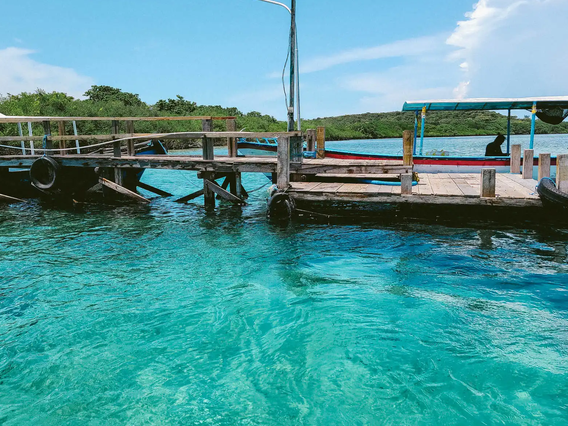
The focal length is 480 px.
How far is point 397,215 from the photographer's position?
1242cm

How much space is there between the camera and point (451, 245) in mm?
10249

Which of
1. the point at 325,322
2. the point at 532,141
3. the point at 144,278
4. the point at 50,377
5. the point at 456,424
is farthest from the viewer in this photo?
the point at 532,141

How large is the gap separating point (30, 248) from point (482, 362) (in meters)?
9.54

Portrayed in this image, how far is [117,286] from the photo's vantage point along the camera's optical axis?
7909 mm

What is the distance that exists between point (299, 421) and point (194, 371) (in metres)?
1.43

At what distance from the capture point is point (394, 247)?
10.2 m

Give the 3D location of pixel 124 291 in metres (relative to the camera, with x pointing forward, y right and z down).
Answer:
(7.61, -2.57, 1.28)

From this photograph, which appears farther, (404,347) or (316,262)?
(316,262)

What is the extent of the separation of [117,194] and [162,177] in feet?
49.8

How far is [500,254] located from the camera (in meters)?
9.54

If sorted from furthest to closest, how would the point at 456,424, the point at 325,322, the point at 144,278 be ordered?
1. the point at 144,278
2. the point at 325,322
3. the point at 456,424

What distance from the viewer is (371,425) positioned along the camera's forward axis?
4.24 metres

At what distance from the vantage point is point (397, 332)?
238 inches

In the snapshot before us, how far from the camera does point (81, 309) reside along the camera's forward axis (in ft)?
22.5

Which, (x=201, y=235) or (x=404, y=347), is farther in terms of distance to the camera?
(x=201, y=235)

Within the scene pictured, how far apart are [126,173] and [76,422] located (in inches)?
540

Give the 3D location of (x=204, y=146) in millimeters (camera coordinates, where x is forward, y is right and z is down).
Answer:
(14167, -2353, -1970)

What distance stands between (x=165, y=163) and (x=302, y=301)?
28.8ft

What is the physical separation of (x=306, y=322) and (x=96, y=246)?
6246 mm

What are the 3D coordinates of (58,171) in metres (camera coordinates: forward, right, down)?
(15.52, -7.39, -1.34)

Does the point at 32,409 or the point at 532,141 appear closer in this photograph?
the point at 32,409

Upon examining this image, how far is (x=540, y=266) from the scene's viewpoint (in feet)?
28.7
